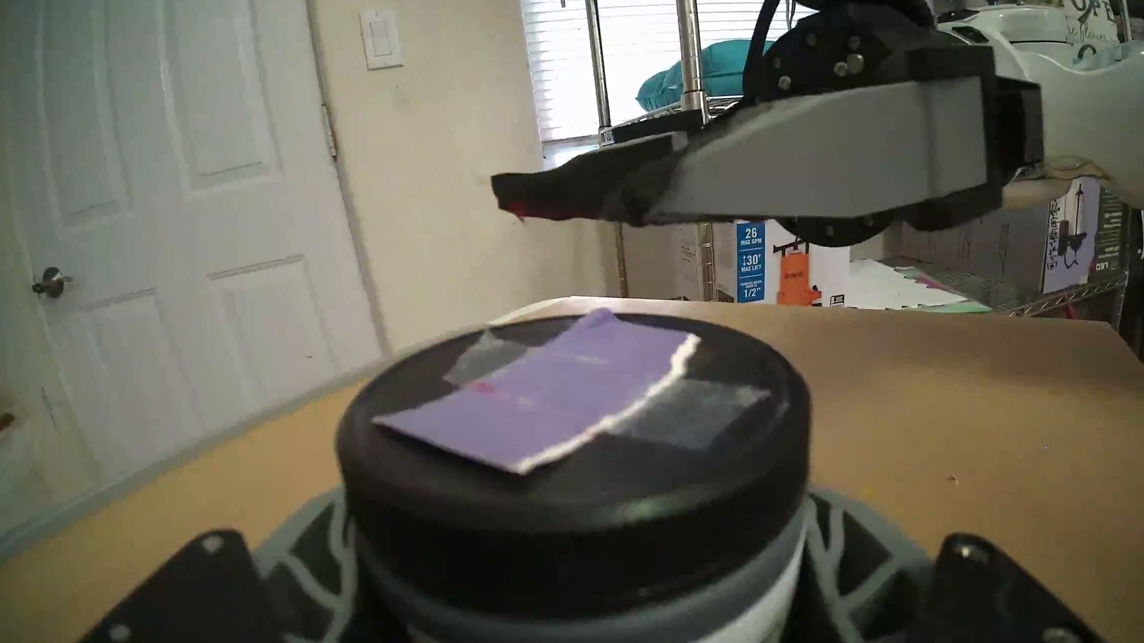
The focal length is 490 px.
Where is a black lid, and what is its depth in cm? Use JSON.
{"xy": [627, 523], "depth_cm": 4.9}
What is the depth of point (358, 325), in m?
1.06
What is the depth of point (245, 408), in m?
1.06
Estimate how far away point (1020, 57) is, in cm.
16.8
